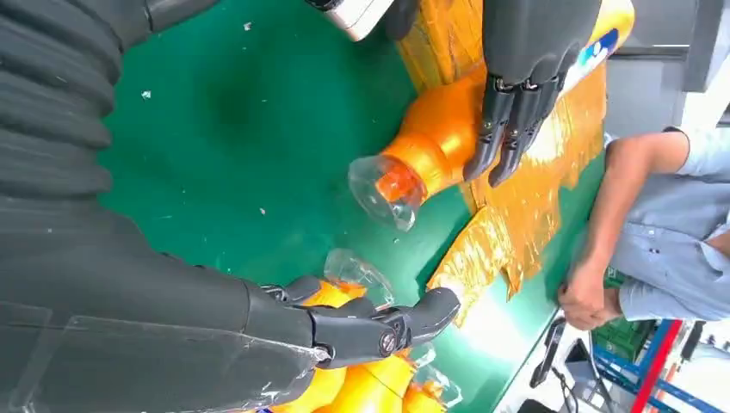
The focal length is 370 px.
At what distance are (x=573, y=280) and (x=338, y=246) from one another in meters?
0.551

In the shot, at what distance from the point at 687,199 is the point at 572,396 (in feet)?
2.103

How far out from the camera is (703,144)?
0.624 meters

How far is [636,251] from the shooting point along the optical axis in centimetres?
74.0

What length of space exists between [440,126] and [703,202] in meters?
0.679

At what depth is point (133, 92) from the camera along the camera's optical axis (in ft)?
0.599

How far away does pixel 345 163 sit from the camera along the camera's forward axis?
283mm

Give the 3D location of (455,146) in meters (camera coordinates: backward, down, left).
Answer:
(-0.258, -0.043, -0.063)

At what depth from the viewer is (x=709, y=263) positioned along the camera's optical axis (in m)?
0.646

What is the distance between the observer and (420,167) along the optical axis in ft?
0.827

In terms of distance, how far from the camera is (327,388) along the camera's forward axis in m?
0.242

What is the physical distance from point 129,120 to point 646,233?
862 mm

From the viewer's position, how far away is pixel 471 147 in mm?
259

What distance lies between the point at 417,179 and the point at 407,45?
0.360ft

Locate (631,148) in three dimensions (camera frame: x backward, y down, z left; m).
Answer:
(-0.639, -0.105, -0.461)

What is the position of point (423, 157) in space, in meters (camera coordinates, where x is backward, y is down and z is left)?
(-0.253, -0.035, -0.040)

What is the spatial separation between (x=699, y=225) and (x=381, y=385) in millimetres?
692

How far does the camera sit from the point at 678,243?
2.235 feet
